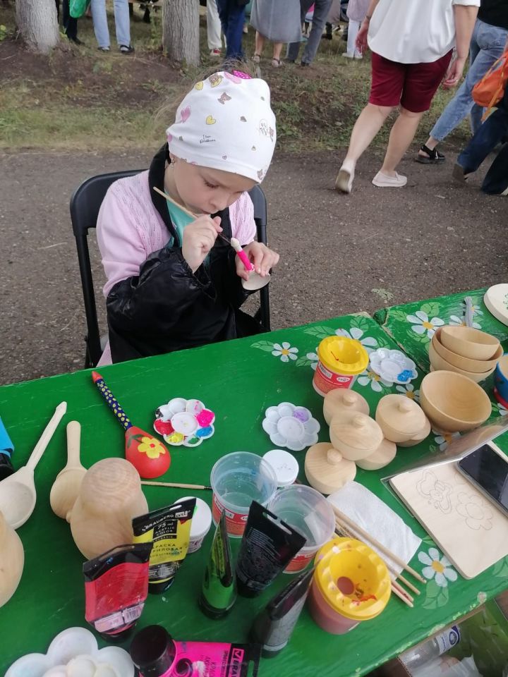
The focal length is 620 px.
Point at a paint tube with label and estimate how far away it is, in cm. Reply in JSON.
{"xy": [219, 575], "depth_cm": 58.2}
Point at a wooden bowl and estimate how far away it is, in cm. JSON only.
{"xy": [454, 401], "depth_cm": 86.0}
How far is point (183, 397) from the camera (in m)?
0.83
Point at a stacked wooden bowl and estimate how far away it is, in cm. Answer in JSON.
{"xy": [464, 352], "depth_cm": 89.7}
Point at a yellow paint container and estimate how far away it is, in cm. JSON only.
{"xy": [348, 585], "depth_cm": 61.5}
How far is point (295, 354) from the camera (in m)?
0.94
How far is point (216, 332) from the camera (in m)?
1.12
